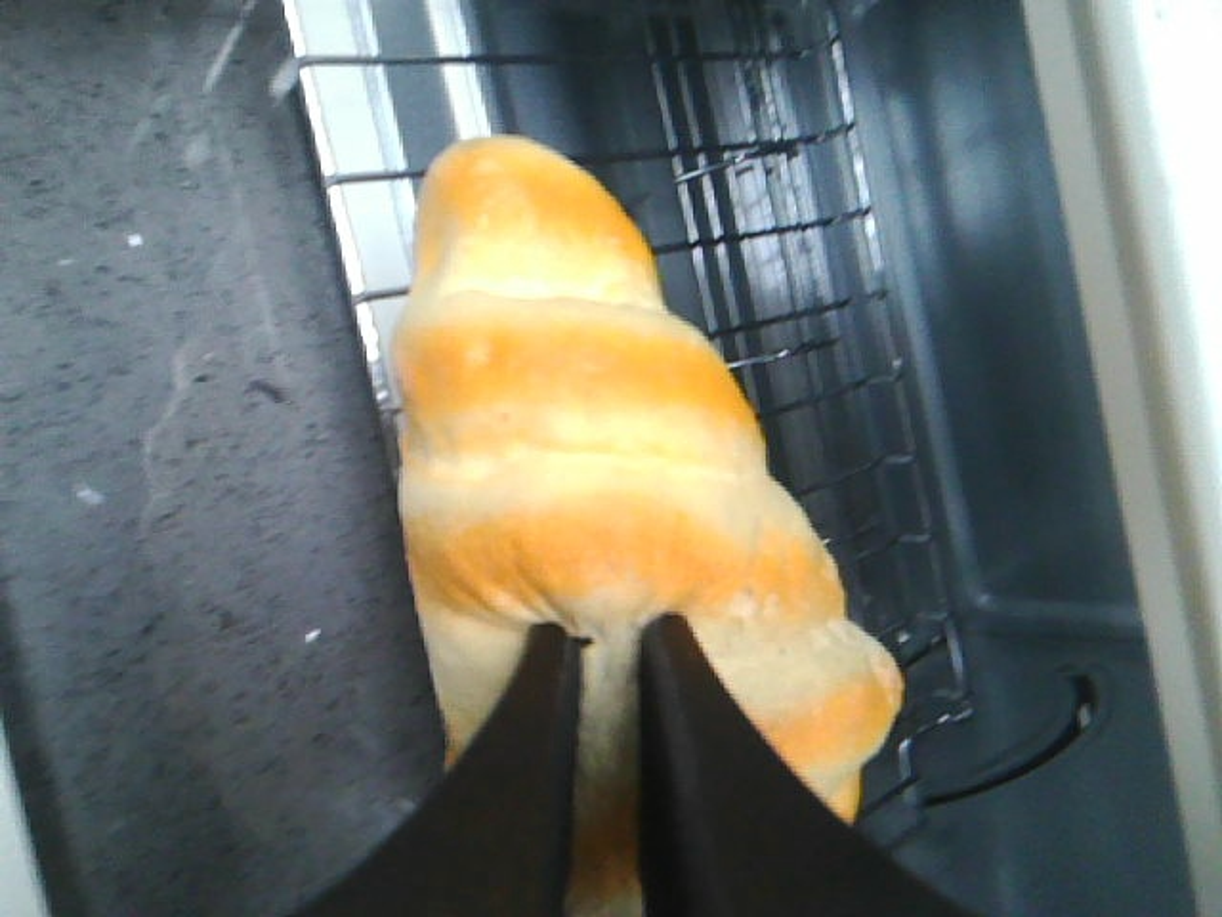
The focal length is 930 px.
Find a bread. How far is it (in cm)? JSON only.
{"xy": [583, 478], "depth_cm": 11.5}
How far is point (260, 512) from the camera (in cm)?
24.3
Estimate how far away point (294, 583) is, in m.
0.25
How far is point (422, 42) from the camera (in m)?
0.24
